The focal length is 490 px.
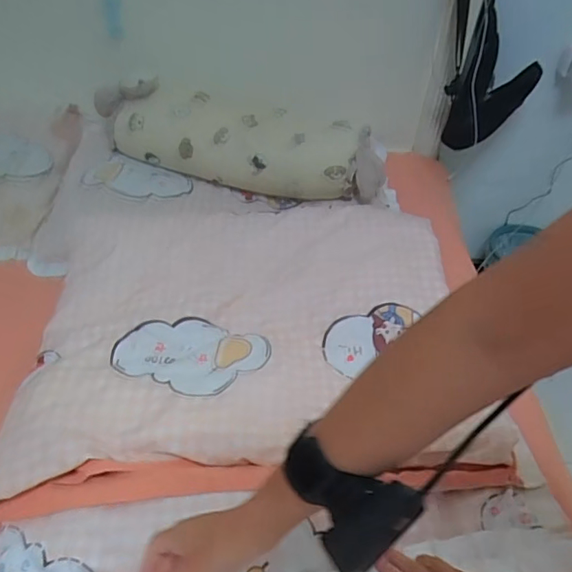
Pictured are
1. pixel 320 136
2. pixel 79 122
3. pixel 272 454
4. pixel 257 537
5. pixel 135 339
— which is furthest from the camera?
pixel 79 122

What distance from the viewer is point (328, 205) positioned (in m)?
0.942

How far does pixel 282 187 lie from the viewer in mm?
1018

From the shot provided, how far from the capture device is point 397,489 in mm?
331

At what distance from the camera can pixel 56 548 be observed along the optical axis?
0.506m

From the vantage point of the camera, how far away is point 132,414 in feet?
2.015

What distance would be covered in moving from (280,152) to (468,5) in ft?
1.450

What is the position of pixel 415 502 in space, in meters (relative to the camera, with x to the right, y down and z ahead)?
(0.086, 0.143, 0.327)

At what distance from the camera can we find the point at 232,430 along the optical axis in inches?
23.41

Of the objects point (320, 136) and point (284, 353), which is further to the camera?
point (320, 136)

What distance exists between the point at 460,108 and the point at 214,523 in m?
1.057

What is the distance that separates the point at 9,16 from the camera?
106.3 cm

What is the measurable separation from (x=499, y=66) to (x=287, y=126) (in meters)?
0.581

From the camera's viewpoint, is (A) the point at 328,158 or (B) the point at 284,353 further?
(A) the point at 328,158

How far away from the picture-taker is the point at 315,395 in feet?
2.132

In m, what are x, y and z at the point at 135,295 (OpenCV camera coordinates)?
(-0.241, 0.016, 0.786)

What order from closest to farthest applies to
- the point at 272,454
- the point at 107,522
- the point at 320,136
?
1. the point at 107,522
2. the point at 272,454
3. the point at 320,136

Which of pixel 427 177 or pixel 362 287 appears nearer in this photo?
pixel 362 287

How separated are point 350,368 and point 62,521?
0.407 m

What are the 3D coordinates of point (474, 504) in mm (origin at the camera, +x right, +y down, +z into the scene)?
(225, 261, 589)

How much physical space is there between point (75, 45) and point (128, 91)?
216 mm

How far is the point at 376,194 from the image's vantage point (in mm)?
1064

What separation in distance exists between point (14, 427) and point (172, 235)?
393 millimetres
